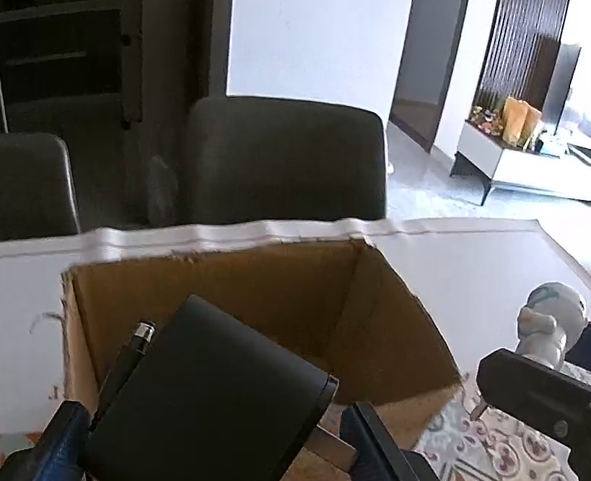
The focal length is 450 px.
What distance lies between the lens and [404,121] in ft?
11.597

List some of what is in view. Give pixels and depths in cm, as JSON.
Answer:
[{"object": "cardboard box", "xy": [394, 354], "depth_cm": 32.8}, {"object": "black power adapter", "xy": [206, 426], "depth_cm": 8.9}]

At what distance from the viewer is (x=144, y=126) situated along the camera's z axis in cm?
151.1

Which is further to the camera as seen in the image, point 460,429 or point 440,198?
point 440,198

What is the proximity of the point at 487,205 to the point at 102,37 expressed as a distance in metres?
2.723

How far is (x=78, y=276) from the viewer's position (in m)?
0.274

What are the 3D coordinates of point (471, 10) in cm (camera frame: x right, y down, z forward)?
(116.6, -146.3, 239.7)

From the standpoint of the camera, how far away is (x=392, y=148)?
3.024m

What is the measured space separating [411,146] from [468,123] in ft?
2.076

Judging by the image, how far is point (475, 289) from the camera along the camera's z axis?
1.947 feet

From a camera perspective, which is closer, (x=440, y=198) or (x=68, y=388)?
(x=68, y=388)

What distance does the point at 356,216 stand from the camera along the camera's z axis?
82.9 centimetres

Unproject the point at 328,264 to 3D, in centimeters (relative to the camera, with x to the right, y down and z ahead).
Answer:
(2.7, 1.9, 35.6)

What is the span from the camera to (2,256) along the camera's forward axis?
482 mm

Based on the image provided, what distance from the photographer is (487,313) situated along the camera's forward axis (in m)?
0.557

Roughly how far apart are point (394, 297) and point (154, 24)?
4.435ft

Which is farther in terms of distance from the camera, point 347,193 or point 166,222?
point 166,222

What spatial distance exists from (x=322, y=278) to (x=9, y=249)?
41.5 centimetres
